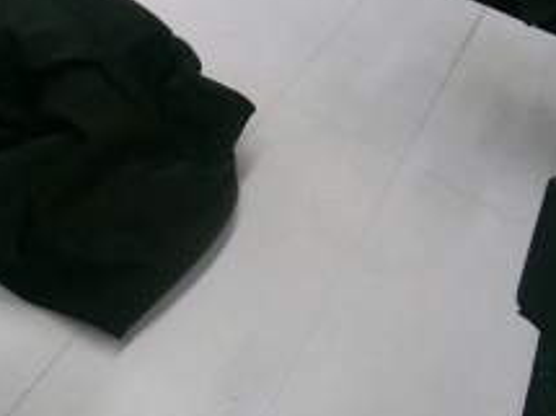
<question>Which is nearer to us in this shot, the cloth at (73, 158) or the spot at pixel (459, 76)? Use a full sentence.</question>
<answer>Of the spot at pixel (459, 76) and the cloth at (73, 158), the one nearer the lens is the cloth at (73, 158).</answer>
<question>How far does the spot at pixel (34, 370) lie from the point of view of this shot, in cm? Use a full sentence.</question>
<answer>In camera coordinates, the spot at pixel (34, 370) has a depth of 22.9 cm.</answer>
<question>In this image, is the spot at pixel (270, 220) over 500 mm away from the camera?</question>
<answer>no</answer>
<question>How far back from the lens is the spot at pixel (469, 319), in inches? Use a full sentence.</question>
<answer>The spot at pixel (469, 319) lies at roughly 12.5 in from the camera.</answer>
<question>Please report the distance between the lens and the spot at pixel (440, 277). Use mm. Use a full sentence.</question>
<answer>The spot at pixel (440, 277) appears at a camera distance of 332 mm.</answer>
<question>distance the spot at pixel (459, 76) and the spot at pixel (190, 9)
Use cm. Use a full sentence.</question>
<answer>The estimated distance from the spot at pixel (190, 9) to the spot at pixel (459, 76) is 21.8 cm.</answer>
